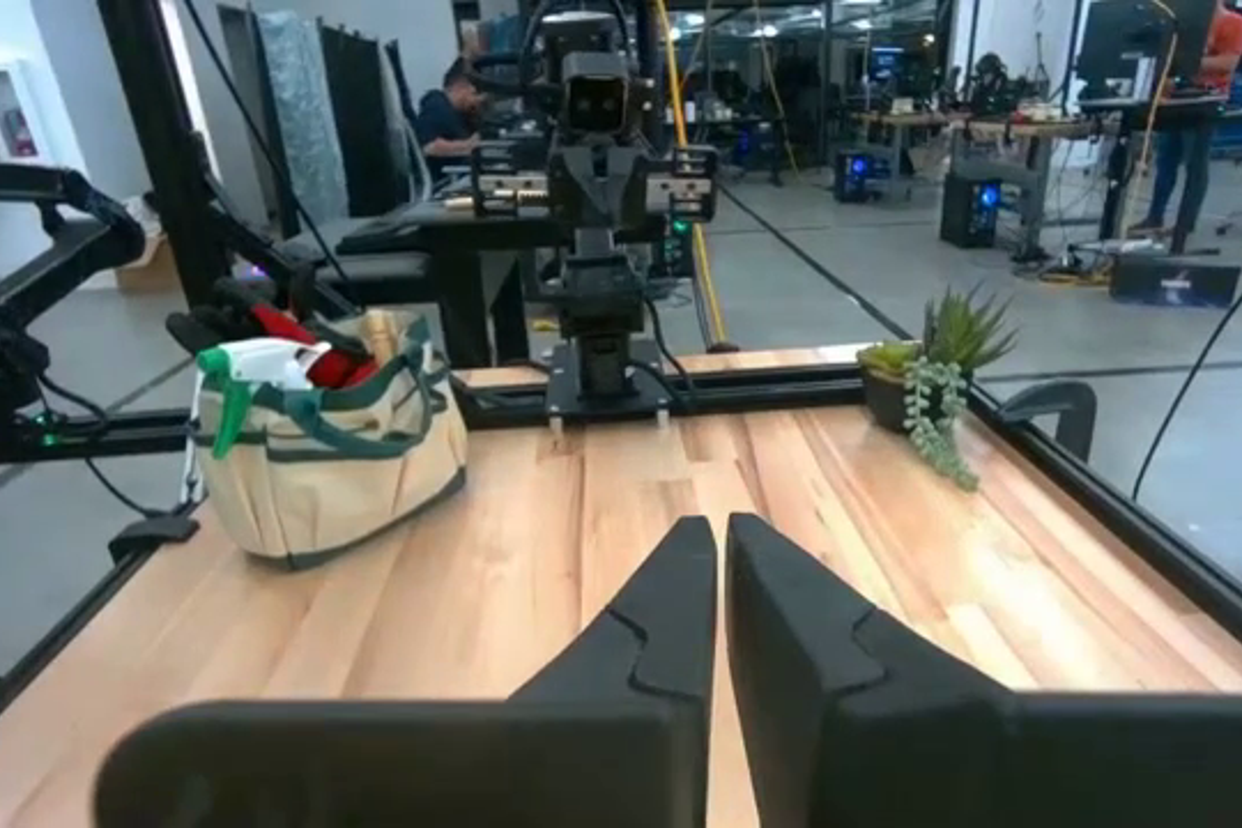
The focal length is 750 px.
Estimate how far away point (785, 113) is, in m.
6.405
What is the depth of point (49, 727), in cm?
41.5
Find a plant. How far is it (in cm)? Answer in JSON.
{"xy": [964, 341], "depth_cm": 66.7}
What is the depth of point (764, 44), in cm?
617.3
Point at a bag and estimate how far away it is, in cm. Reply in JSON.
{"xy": [346, 458], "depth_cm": 51.0}
